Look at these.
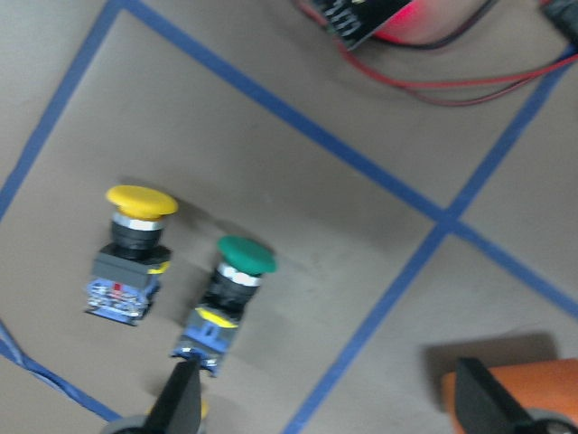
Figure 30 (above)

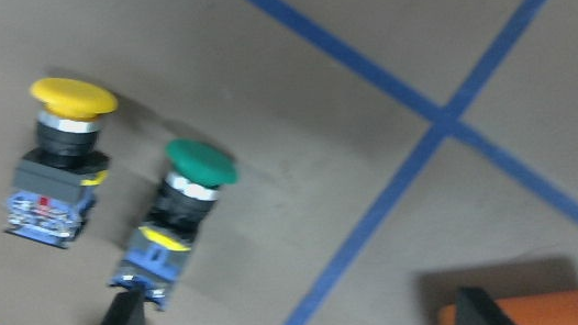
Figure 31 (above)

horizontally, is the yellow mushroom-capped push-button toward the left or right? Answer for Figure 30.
left
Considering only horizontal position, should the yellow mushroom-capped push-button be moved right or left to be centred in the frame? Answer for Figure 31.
right
